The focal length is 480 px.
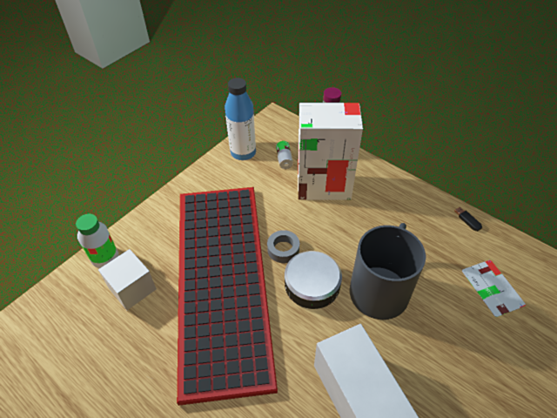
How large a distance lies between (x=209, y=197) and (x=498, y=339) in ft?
1.634

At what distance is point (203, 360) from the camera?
64.5 cm

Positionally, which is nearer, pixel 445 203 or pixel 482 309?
pixel 482 309

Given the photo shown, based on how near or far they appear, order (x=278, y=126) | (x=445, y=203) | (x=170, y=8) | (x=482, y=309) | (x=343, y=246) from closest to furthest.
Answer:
(x=482, y=309) < (x=343, y=246) < (x=445, y=203) < (x=278, y=126) < (x=170, y=8)

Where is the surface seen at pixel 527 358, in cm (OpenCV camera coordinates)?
(34.2, 20.5, 65.9)

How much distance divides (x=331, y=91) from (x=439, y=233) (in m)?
0.300

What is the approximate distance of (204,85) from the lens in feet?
6.695

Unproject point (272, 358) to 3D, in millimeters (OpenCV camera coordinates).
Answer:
(-8, 202, 649)

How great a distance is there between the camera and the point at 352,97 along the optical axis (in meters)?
1.977

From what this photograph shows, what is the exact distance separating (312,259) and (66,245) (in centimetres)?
108.0

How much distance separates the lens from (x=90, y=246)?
71.1cm

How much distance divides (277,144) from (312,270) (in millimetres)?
293

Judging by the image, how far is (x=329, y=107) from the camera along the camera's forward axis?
0.746 meters

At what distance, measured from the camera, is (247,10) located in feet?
7.990

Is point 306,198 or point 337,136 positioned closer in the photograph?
point 337,136

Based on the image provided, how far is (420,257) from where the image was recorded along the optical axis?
65.2cm

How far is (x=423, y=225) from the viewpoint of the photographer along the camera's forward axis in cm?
80.5
